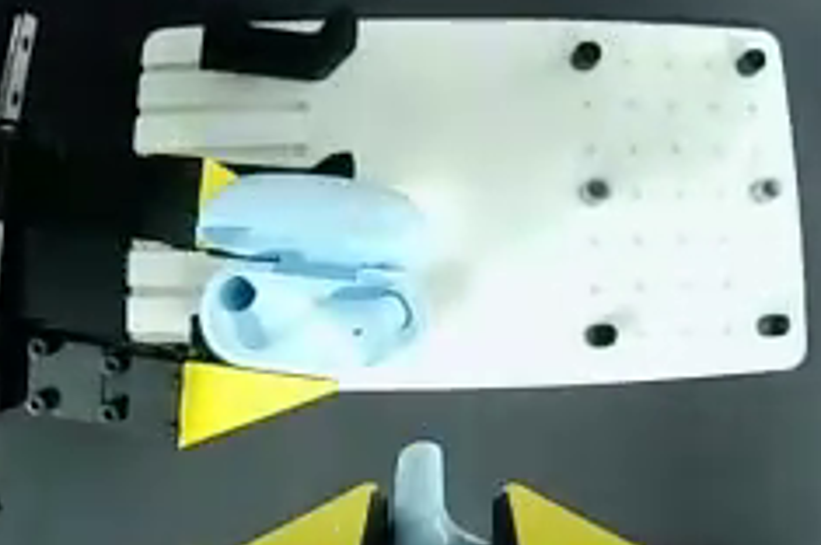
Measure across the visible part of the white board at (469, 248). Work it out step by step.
Physical size ≈ 15.6 cm
Opposite edges: (465, 24), (472, 387)
Size in the image = √((472 - 465)² + (387 - 24)²) = 363 px
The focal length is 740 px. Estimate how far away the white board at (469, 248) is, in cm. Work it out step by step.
Depth = focal length · physical size / size in the image = 740 · 15.6 / 363 = 31.8 cm
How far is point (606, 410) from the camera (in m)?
0.306
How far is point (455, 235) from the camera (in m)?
0.306
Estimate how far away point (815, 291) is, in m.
0.319
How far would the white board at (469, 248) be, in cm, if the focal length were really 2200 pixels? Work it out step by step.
Depth = focal length · physical size / size in the image = 2200 · 15.6 / 363 = 94.5 cm
